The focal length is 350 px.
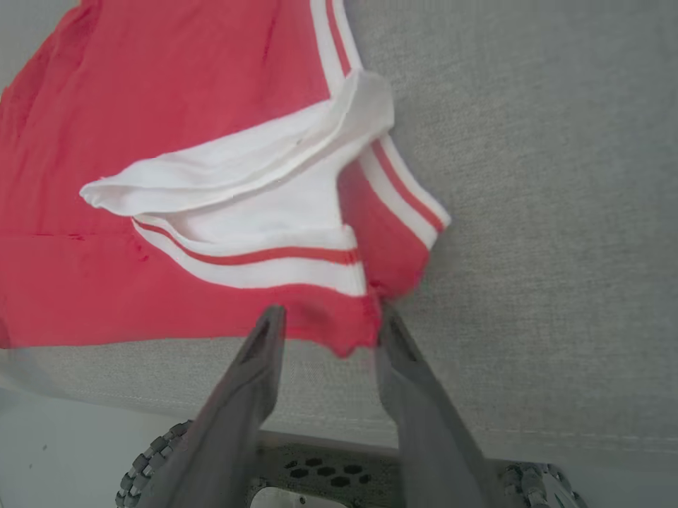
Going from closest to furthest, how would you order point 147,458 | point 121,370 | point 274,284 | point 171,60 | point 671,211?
point 671,211
point 274,284
point 171,60
point 121,370
point 147,458

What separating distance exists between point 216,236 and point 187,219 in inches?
0.68

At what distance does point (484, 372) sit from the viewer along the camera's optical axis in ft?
0.37

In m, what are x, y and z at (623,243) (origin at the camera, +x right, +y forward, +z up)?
(0.076, 0.095, 0.003)

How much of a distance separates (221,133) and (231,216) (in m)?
0.04

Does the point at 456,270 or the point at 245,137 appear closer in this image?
the point at 456,270

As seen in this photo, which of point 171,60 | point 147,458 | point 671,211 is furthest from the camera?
point 147,458

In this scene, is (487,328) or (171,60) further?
(171,60)

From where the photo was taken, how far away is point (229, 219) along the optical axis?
13.1 cm

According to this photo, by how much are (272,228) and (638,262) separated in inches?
4.18

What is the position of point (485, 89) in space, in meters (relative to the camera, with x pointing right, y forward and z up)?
(0.045, 0.108, 0.051)

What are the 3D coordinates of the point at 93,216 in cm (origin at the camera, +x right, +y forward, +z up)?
(-14.2, 19.4, 2.2)

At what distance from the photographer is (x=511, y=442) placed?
0.11m

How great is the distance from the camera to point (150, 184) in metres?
0.15

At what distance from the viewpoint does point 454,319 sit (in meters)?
0.12

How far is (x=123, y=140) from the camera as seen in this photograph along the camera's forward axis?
184 millimetres

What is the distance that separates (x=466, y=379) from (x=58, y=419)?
1238 mm

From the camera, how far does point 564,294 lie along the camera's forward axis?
10.2 centimetres

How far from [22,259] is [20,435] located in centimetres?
125.9

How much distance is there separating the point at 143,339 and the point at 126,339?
1.3cm

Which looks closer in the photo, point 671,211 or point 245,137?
point 671,211

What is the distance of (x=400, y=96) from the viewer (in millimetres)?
122

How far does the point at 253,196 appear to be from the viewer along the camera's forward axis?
126 millimetres
